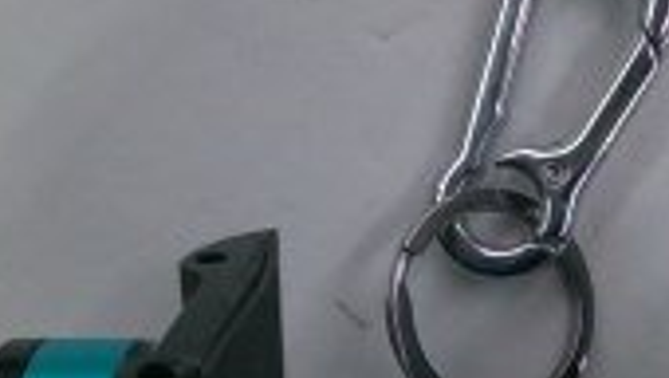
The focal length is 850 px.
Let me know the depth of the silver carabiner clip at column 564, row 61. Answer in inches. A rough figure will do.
Estimated at 4 inches.

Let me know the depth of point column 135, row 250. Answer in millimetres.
112 millimetres.

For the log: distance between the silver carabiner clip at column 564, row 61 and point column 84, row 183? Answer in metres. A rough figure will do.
Around 0.06 metres, point to point.

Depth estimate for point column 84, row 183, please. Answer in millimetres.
Roughly 113 millimetres.

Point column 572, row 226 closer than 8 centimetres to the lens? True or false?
false

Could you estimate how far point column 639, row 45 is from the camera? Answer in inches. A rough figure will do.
It's 4 inches away.

